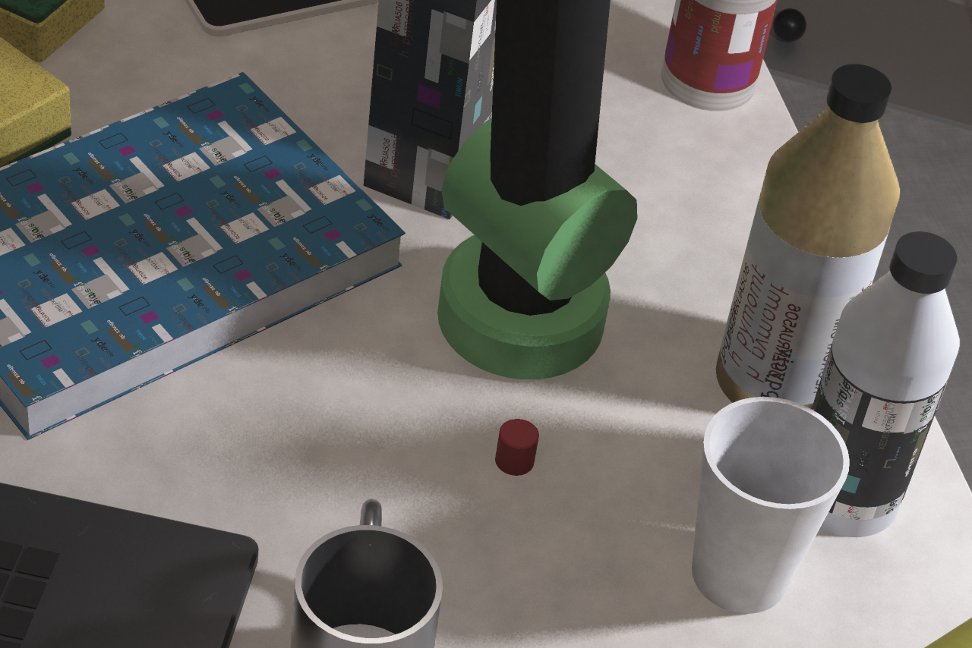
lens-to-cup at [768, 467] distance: 113.1 cm
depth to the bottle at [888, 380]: 108.9 cm
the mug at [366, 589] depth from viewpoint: 107.9 cm
